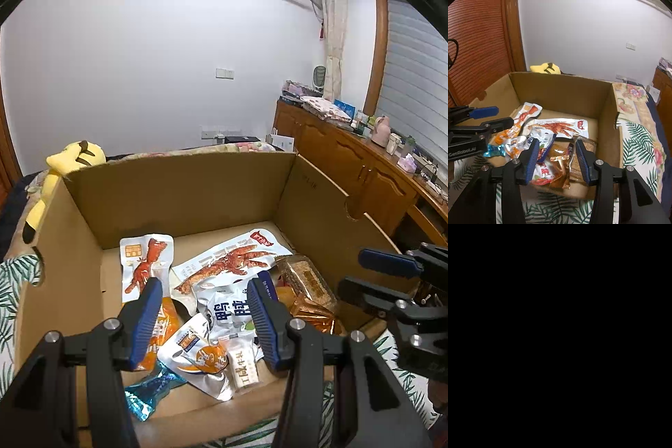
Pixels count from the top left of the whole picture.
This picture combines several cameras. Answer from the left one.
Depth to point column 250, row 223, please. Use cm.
34.3 cm.
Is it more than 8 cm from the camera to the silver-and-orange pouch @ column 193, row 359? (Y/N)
Y.
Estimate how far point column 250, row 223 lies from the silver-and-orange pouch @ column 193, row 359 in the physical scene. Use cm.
22.8 cm.
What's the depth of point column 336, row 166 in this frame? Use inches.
55.6 in.
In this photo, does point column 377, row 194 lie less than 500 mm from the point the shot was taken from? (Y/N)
N.
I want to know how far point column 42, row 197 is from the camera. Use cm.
54.7 cm.
